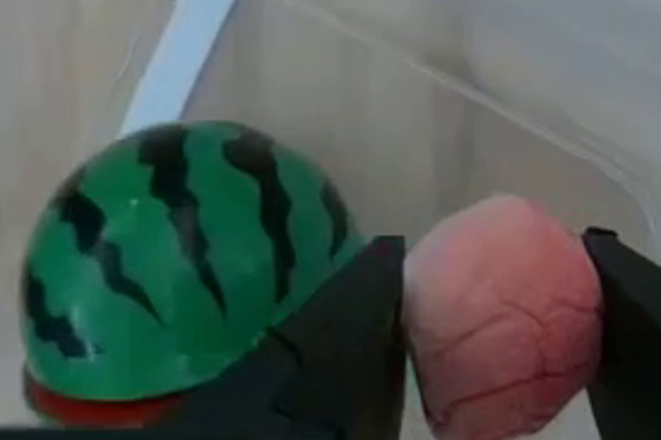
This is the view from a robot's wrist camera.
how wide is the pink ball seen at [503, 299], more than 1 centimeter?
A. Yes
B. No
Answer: A
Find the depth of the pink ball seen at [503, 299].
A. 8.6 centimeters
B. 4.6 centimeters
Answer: A
